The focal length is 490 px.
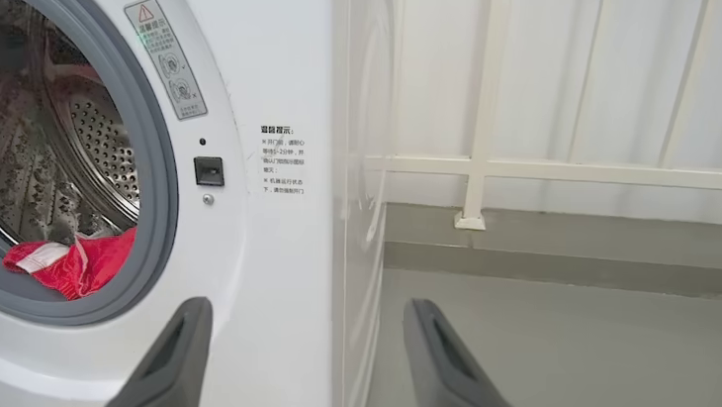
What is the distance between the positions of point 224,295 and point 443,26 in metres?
0.915

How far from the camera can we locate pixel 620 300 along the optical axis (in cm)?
106.4

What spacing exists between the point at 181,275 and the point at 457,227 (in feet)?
2.944

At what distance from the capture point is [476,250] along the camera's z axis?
3.711ft

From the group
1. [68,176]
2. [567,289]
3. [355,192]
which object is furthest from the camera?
[567,289]

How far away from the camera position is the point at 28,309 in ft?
1.388

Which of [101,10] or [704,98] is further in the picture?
[704,98]

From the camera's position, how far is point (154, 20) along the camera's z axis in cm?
30.7

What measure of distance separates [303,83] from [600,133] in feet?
3.498

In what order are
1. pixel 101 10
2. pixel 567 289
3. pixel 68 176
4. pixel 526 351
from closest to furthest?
pixel 101 10, pixel 68 176, pixel 526 351, pixel 567 289

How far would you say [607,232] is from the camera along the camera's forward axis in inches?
48.83

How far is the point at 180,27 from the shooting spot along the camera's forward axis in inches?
12.04

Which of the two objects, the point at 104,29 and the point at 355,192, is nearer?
the point at 104,29

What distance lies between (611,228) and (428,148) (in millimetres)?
487

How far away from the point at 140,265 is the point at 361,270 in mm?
218

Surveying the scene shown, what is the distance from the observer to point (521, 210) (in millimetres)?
1330

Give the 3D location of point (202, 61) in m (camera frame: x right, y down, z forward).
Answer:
(-0.106, -0.094, 0.313)

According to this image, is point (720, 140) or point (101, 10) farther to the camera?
point (720, 140)

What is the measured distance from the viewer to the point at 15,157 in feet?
1.985

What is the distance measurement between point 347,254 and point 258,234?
88 mm

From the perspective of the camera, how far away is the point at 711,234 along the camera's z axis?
4.077 ft

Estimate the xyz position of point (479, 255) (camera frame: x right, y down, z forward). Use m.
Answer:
(0.259, 0.120, 1.136)

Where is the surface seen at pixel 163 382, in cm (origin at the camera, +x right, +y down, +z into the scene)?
(-3.1, 2.8, 7.0)
